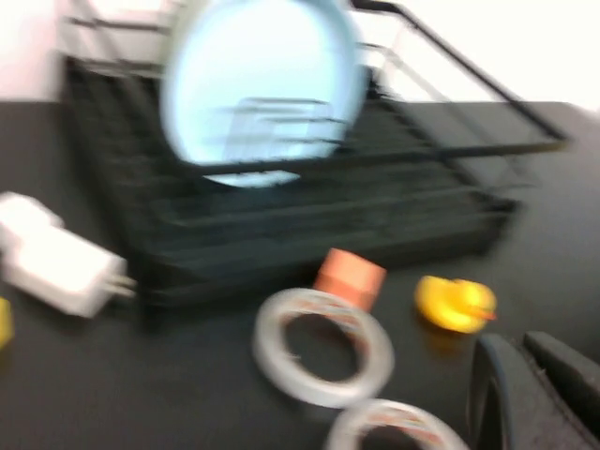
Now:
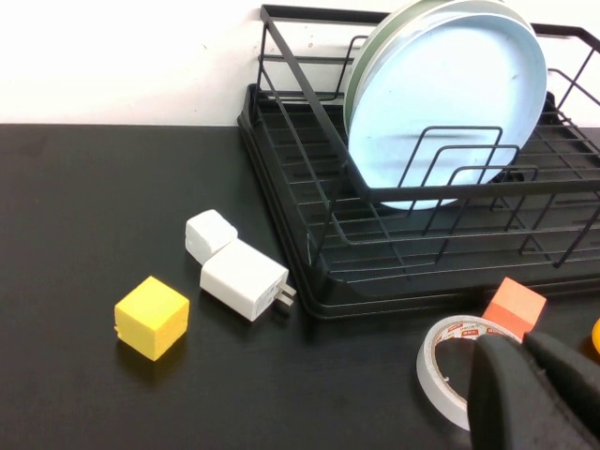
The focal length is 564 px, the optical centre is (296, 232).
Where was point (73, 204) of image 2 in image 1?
out of view
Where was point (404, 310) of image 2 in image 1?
[247, 290]
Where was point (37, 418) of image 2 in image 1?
out of view
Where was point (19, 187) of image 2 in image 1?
out of view
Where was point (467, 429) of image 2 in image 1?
[308, 402]
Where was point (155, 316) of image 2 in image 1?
out of view
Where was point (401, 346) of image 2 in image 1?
[245, 326]
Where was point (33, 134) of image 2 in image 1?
out of view
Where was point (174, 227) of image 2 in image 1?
out of view
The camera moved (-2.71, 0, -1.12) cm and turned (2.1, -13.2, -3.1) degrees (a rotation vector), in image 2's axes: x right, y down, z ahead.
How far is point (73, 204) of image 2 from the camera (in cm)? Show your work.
Same point in image 1: out of view, so can't triangulate
Estimated depth: about 52.5 cm
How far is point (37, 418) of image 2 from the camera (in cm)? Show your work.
Same point in image 1: out of view, so can't triangulate
Estimated depth: about 36.6 cm
